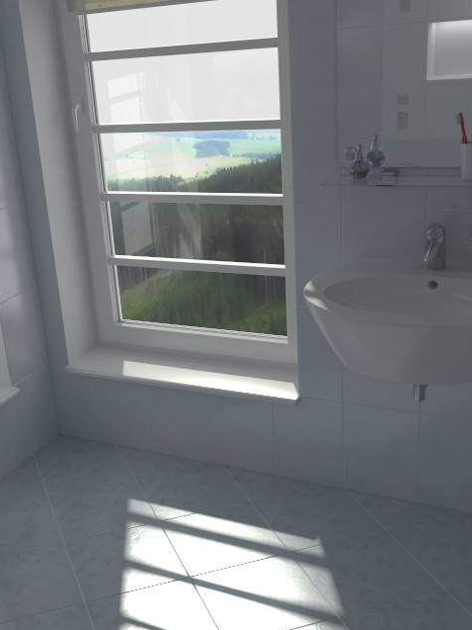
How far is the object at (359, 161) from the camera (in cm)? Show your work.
Endpoints: (361, 146), (351, 176)
Real size ≈ 9.0 cm
Size in the image = √((361 − 351)² + (176 − 146)²) = 32 px
Focal length ≈ 880 px
Distance = focal length × real size / size in the image = 880 × 9.0 / 32 = 247.5 cm
